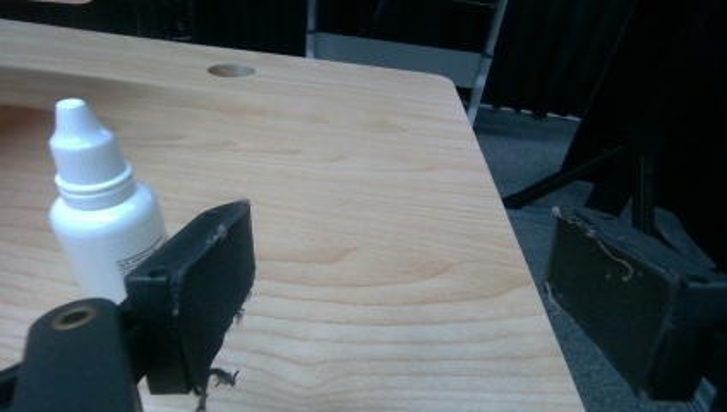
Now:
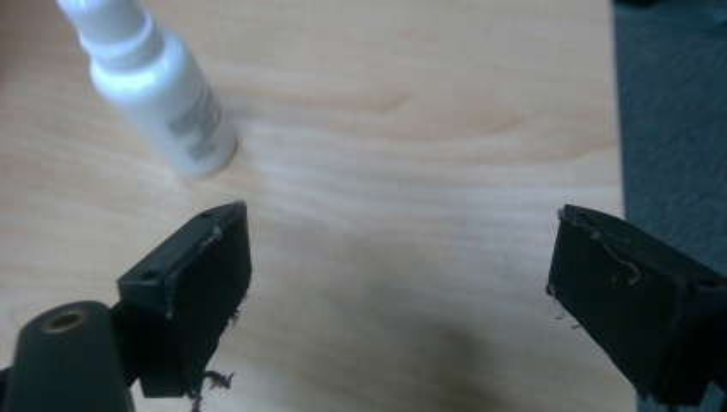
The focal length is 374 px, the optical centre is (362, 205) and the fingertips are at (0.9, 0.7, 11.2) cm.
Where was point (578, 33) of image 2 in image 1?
[479, 205]
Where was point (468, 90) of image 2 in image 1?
[402, 245]
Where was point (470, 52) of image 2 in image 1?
[398, 217]
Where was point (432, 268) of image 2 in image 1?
out of view
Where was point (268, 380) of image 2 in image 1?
out of view
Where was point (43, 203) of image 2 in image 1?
out of view
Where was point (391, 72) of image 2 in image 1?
[334, 233]
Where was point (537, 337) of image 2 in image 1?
out of view
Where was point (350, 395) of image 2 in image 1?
out of view
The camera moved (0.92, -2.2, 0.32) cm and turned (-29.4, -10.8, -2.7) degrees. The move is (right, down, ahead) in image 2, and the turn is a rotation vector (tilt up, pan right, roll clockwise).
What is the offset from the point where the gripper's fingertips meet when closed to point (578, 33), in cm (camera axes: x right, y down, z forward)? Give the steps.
In image 1: (479, 205)
Lens distortion: small
Corrected for the turn = (479, 205) rotated by (29.4, 10.8, 2.7) degrees = (594, -7)
Parallax in y = -7 - 33 = -40 px
Pixels from centre = -7 - 205 = -212 px
Depth = (focal length * move down - pixels from centre * move ahead) / parallax = (374 * (-2.2) - (-212) * 0.32) / (-40) = (-822.8 - (-67.84)) / (-40) = -754.96 / (-40) = 18.9 cm
Right of the camera = (x - centre x) * depth / focal length = (578 - 362) * 18.9 / 374 = 10.9 cm
Down from the camera = (y - centre y) * depth / focal length = (33 - 205) * 18.9 / 374 = -8.7 cm
Offset = (right, down, depth) - fingertips = (10.9, -8.7, 18.9) - (0.9, 0.7, 11.2) = (10.0, -9.4, 7.7) cm
Between the fingers? no
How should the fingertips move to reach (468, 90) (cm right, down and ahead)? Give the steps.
In image 1: (402, 245)
Lens distortion: small
Corrected for the turn = (402, 245) rotated by (29.4, 10.8, 2.7) degrees = (487, 45)
Parallax in y = 45 - 90 = -45 px
Pixels from centre = 45 - 205 = -160 px
Depth = (focal length * move down - pixels from centre * move ahead) / parallax = (374 * (-2.2) - (-160) * 0.32) / (-45) = (-822.8 - (-51.2)) / (-45) = -771.6 / (-45) = 17.1 cm
Right of the camera = (x - centre x) * depth / focal length = (468 - 362) * 17.1 / 374 = 4.8 cm
Down from the camera = (y - centre y) * depth / focal length = (90 - 205) * 17.1 / 374 = -5.3 cm
Offset = (right, down, depth) - fingertips = (4.8, -5.3, 17.1) - (0.9, 0.7, 11.2) = (3.9, -6.0, 5.9) cm
Between the fingers? no
